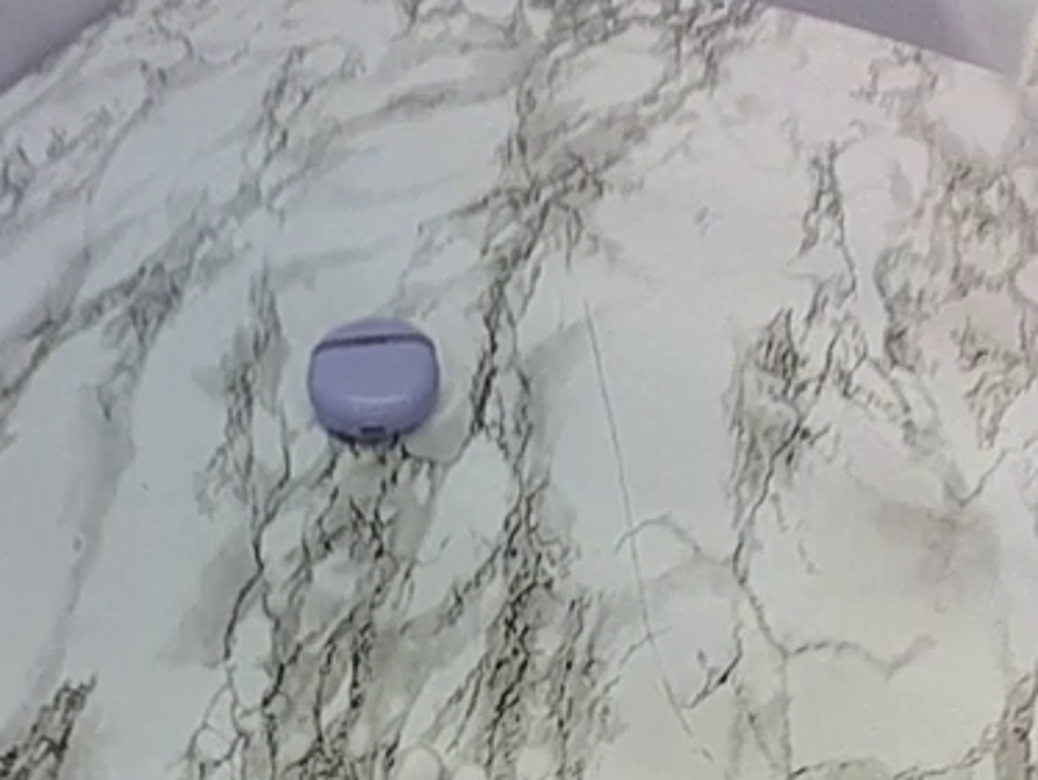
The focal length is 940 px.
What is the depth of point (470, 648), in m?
0.294
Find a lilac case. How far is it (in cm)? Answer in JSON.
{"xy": [370, 373], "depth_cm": 33.6}
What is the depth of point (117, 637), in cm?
30.3
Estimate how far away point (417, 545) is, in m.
0.317
